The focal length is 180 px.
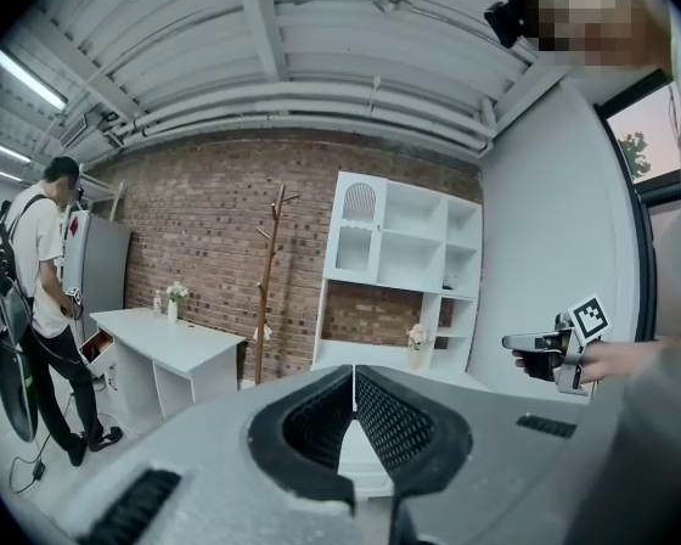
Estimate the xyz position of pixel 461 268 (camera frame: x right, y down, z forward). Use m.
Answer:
(0.885, -0.032, 1.203)

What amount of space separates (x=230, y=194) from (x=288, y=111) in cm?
85.6

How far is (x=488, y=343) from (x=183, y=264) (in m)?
2.677

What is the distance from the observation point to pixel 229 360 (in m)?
1.086

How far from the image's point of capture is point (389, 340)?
4.320 ft

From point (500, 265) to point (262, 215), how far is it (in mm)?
1966

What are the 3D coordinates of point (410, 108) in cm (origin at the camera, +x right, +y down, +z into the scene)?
(52.3, -126.9, 109.2)

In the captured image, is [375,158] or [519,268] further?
[375,158]

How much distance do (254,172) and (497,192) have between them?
6.979 ft

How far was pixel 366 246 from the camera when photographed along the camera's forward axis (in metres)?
1.043

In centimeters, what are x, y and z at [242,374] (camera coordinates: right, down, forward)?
(-80.5, 82.5, 131.0)

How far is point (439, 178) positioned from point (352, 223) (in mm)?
1058

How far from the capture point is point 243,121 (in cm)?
126.6

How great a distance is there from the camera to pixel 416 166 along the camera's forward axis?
141.3 centimetres

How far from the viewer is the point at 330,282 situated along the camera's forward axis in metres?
1.330

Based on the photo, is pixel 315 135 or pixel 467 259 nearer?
pixel 467 259

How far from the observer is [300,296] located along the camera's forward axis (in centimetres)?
133.6

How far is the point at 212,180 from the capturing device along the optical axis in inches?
54.25

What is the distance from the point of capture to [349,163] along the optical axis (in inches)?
55.01

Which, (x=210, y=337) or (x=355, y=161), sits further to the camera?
(x=355, y=161)

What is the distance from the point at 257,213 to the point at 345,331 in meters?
1.137
